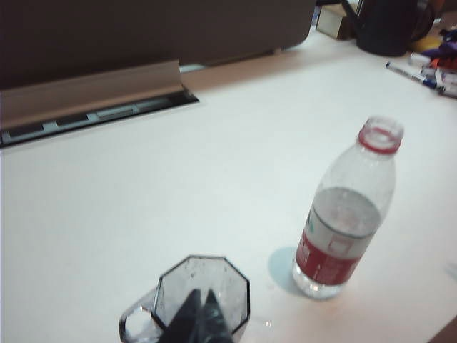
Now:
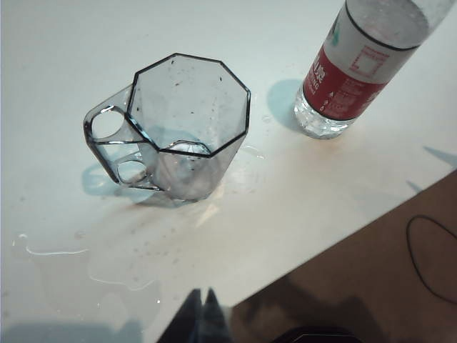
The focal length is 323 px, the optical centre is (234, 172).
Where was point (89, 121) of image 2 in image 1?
[123, 321]
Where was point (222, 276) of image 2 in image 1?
out of view
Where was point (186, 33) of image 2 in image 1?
[198, 216]
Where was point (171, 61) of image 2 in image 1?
[187, 262]
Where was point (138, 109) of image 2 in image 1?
[161, 304]
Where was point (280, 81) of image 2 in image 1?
[278, 248]
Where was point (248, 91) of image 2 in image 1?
[247, 281]
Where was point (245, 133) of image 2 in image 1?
[248, 318]
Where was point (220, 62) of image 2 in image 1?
[224, 259]
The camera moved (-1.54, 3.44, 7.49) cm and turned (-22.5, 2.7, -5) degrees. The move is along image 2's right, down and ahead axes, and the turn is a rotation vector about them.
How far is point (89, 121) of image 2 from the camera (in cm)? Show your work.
Same point in image 1: (123, 321)
Lens distortion: small
With the camera's turn undone = (123, 321) rotated by (22.5, -2.7, 5) degrees = (110, 176)
Shift in y = 176 − 121 = 55 px
Pixels from centre = 176 − 172 = 4 px
Depth = (focal length × move down − pixels from centre × move ahead) ÷ shift = (323 × 3.44 − 4 × 7.49) ÷ 55 = (1111.12 − 29.96) ÷ 55 = 1081.16 ÷ 55 = 19.7 cm
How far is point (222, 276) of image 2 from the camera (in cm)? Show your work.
Same point in image 1: out of view, so can't triangulate
Depth ≈ 26.5 cm
